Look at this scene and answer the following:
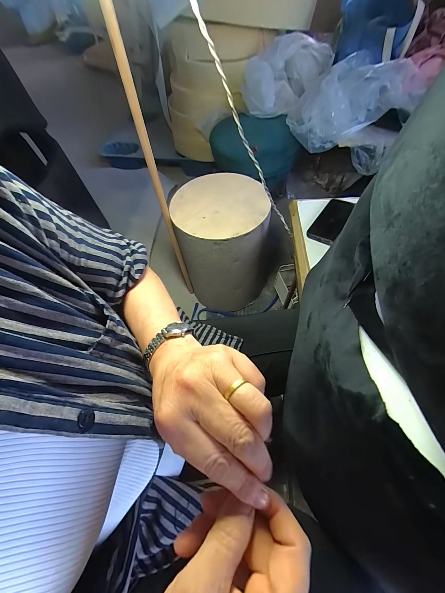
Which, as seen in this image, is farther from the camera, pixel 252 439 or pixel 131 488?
pixel 131 488

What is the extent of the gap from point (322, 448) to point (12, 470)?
0.25 meters

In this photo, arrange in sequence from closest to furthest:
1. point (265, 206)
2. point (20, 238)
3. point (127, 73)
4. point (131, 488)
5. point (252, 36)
point (20, 238)
point (131, 488)
point (127, 73)
point (265, 206)
point (252, 36)

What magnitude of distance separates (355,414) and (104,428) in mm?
183

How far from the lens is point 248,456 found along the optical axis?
14.2cm

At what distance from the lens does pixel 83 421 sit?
0.516 ft

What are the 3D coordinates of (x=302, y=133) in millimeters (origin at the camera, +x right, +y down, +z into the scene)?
(307, -622, 922)

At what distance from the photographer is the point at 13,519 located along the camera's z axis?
143mm

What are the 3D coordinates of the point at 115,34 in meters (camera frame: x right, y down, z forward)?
(-0.140, -0.342, 0.315)

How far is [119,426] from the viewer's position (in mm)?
178

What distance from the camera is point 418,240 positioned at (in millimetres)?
128

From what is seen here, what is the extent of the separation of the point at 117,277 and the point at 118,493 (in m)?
0.23

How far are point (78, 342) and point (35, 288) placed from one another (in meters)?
0.05

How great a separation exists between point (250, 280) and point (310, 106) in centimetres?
65.5

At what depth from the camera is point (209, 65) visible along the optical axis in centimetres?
85.0

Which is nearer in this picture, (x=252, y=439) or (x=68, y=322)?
(x=252, y=439)

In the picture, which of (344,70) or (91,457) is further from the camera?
(344,70)

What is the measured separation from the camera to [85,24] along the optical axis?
4.244 ft

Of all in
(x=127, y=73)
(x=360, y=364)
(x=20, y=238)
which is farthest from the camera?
(x=127, y=73)

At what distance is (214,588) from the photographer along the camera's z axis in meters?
0.12

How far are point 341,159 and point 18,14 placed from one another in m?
2.01

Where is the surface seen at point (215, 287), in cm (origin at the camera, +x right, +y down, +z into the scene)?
(-2.4, -3.3, 87.4)

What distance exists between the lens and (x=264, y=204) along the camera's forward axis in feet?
2.24
